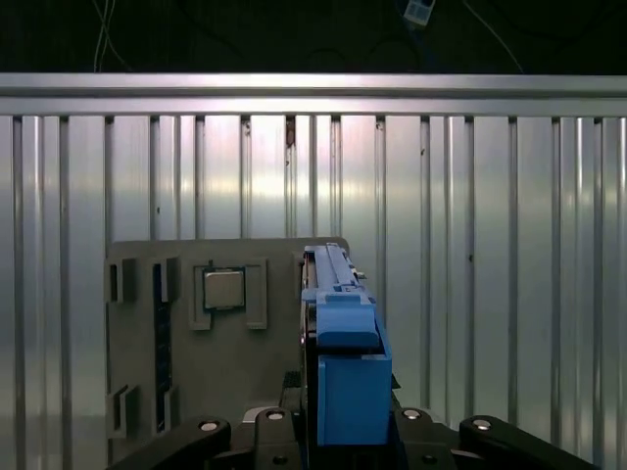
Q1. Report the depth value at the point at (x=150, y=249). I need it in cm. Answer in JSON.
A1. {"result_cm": 33.2}

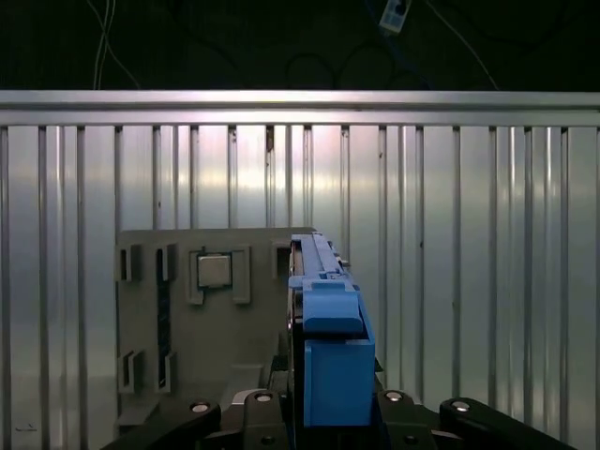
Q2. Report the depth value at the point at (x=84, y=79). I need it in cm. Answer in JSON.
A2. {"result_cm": 123.0}

